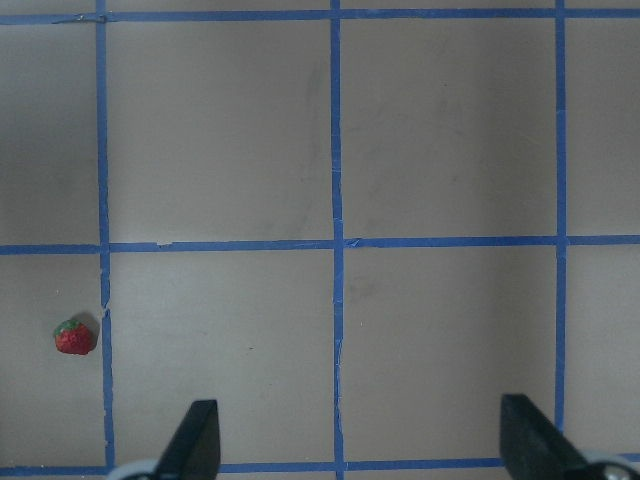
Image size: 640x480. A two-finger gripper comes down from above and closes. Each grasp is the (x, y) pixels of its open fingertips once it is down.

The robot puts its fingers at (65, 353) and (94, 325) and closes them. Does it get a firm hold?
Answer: Yes

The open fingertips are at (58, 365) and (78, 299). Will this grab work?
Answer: Yes

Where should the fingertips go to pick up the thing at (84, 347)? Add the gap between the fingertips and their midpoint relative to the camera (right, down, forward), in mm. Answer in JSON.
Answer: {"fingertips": [[69, 306], [73, 367]], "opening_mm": 64, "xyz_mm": [-260, 100, 481]}

